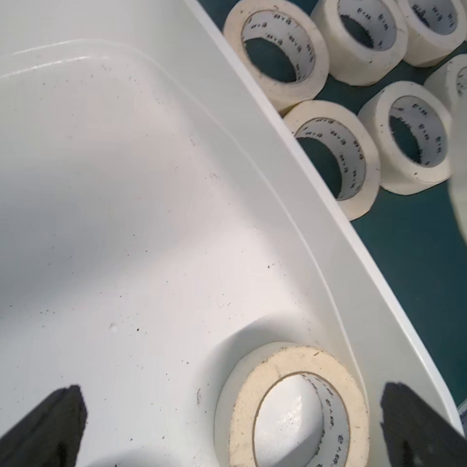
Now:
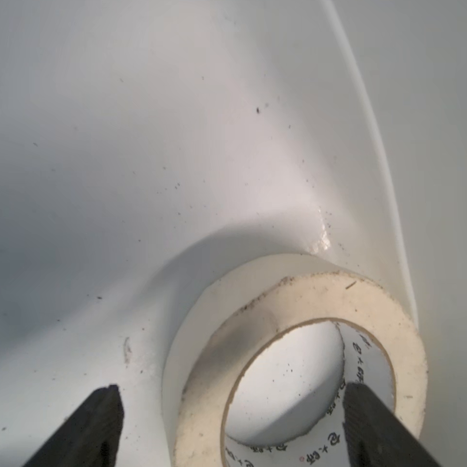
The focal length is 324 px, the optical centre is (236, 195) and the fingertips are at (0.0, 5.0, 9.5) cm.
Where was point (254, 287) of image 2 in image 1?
[266, 353]
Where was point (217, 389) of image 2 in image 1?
[250, 406]
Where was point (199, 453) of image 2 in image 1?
[241, 445]
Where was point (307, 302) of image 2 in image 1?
[294, 361]
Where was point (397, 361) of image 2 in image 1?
[347, 402]
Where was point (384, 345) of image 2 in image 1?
[338, 391]
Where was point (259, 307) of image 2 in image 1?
[270, 362]
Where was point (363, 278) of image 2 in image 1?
[323, 350]
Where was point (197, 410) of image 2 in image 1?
[240, 417]
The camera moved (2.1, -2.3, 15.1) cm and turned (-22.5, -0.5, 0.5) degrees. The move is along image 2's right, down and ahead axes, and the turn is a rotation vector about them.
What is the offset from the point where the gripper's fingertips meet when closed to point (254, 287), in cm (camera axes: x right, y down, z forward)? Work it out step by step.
In image 1: (266, 353)
Lens distortion: small, but non-square pixels can throw off triangulation
Depth ≈ 12.2 cm
Right of the camera ≈ 0.7 cm
Down from the camera ≈ 3.2 cm
From the fingertips = (right, down, depth) - fingertips = (0.7, 3.2, 12.2) - (0.0, 5.0, 9.5) = (0.7, -1.8, 2.7) cm
Would closing now pinch that exact spot? no
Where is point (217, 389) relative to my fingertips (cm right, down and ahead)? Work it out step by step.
In image 1: (250, 406)
Lens distortion: small
Without the rotation = (250, 406) rotated by (22.5, 0.5, -0.5) degrees = (252, 255)
Parallax in y = 255 - 389 = -134 px
Pixels from centre = 255 - 195 = 60 px
Depth = (focal length · move down - pixels from centre · move ahead) / parallax = (324 · (-2.3) - 60 · 15.1) / (-134) = (-745.2 - 906) / (-134) = -1651.2 / (-134) = 12.3 cm
Right of the camera ≈ -0.7 cm
Down from the camera ≈ 6.9 cm
From the fingertips = (right, down, depth) - fingertips = (-0.7, 6.9, 12.3) - (0.0, 5.0, 9.5) = (-0.7, 1.9, 2.8) cm
Would closing now pinch that exact spot? no
